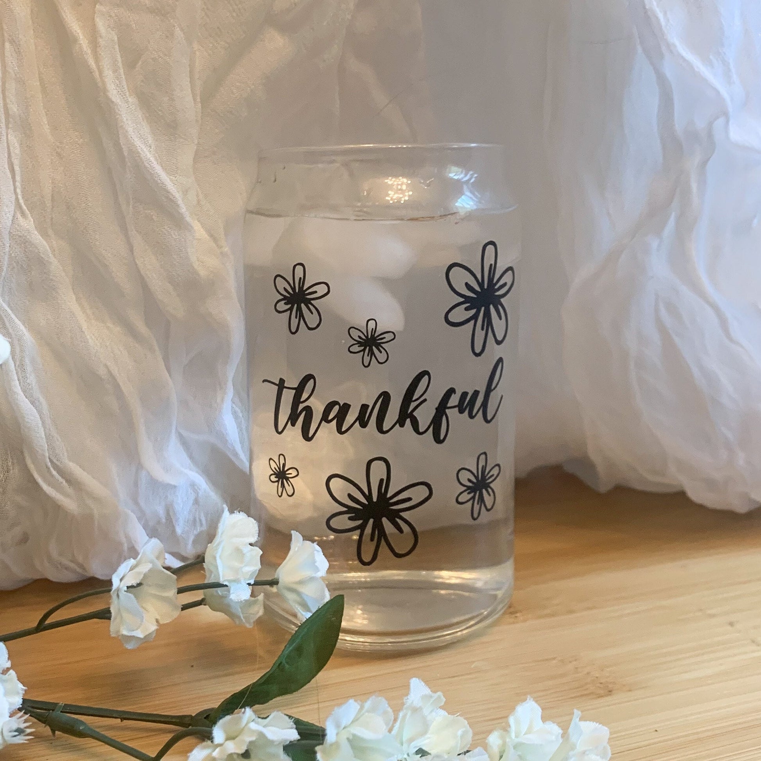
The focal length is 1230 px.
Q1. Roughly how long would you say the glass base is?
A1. 0.064 metres

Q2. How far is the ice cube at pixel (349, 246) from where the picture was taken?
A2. 0.320 metres

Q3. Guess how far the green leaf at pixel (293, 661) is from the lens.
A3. 0.279 metres

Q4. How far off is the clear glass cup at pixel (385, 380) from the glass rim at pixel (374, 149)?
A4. 0.060 metres

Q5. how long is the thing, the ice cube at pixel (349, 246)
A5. 0.035 metres

